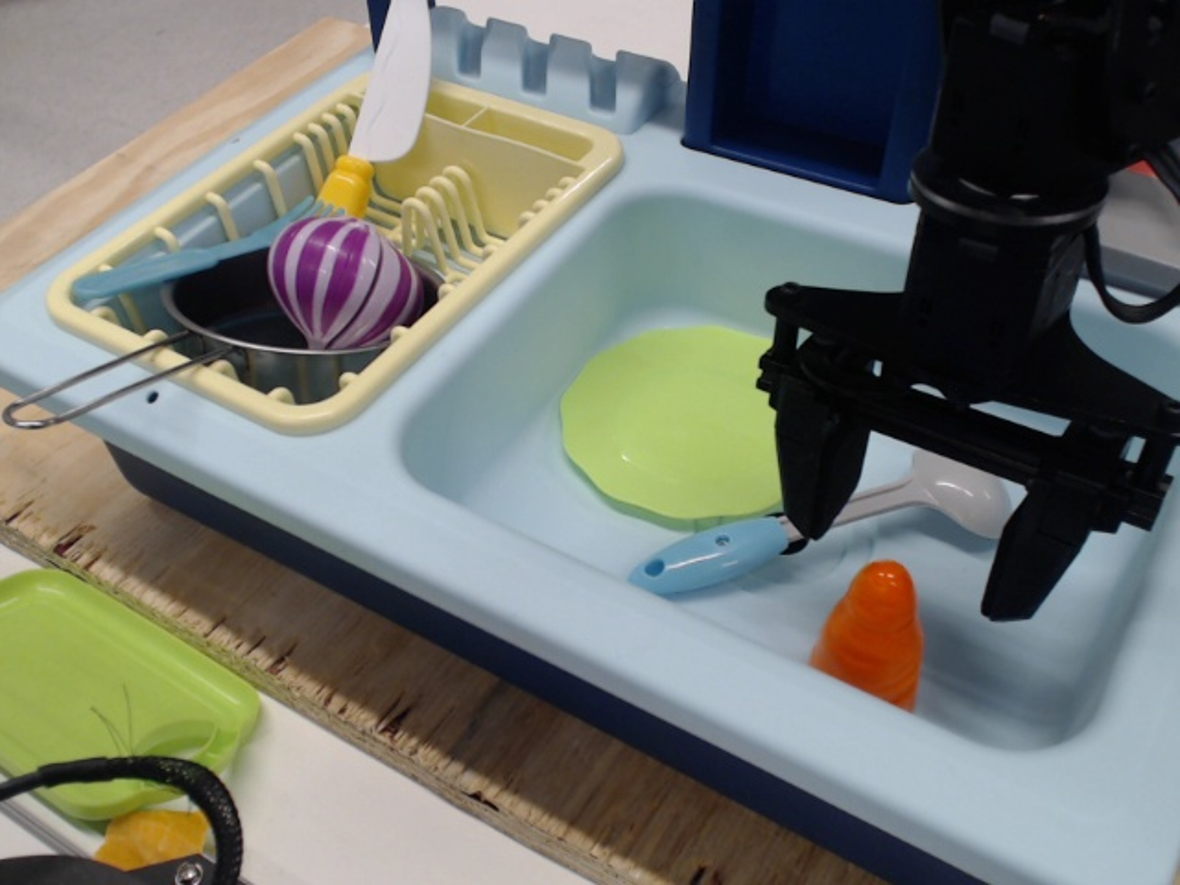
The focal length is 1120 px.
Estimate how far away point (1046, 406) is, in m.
0.248
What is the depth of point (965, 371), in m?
0.254
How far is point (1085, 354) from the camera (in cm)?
26.2
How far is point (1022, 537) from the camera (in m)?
0.263
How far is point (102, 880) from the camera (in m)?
0.266
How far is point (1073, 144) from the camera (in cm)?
21.9
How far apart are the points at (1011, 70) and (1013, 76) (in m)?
0.001
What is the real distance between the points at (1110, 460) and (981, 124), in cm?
8.1
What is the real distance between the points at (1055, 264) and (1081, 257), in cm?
2.9
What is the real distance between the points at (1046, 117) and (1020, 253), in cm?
3.0
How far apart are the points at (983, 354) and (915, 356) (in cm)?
1.6
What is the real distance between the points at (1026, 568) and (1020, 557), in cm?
0.3
